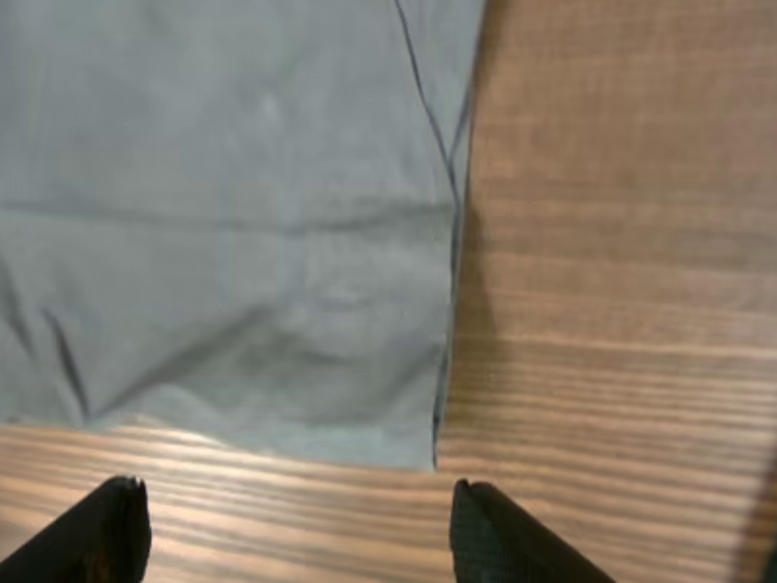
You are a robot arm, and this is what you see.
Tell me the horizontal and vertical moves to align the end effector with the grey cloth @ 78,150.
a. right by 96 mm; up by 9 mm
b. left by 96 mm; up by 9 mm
b.
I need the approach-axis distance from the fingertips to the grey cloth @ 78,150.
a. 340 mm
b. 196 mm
b.
